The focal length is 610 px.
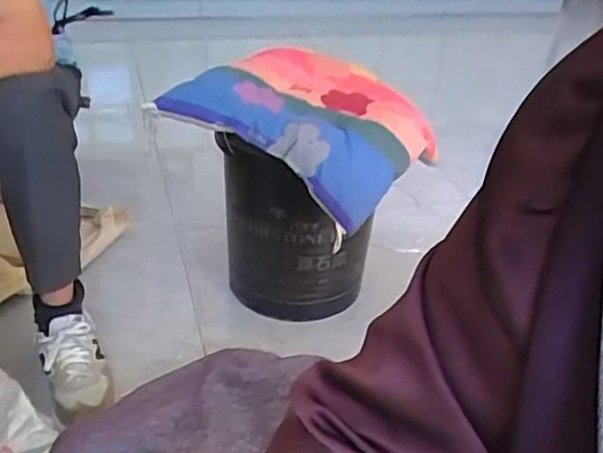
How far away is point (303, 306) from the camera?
1.276m

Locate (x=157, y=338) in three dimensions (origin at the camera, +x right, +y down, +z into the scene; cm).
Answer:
(-28.1, 21.8, 119.7)

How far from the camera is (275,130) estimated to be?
104.7cm

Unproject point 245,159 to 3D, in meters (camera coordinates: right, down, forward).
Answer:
(-0.100, -0.120, 1.094)

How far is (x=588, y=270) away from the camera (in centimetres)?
23.3

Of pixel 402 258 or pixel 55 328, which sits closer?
pixel 55 328

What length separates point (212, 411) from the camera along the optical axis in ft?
2.406

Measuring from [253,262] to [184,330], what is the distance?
0.193 m

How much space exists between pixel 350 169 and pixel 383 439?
0.741 meters

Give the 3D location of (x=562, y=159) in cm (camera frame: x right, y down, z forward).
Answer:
(9.9, -2.5, 23.4)

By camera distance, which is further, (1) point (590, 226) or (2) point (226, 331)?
(2) point (226, 331)

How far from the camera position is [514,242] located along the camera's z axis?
0.242 meters

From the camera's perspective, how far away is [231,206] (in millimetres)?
1192

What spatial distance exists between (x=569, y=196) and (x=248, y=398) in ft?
1.900

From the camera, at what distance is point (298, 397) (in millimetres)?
343

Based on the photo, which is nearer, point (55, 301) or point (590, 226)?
point (590, 226)

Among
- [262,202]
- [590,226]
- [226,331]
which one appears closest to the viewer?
[590,226]

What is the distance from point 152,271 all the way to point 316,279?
487mm

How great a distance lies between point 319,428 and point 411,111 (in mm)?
882

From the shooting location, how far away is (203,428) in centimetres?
72.2

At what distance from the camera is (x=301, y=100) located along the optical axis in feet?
3.752

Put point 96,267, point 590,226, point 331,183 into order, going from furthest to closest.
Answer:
point 96,267 → point 331,183 → point 590,226

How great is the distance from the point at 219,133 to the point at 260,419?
0.531 meters
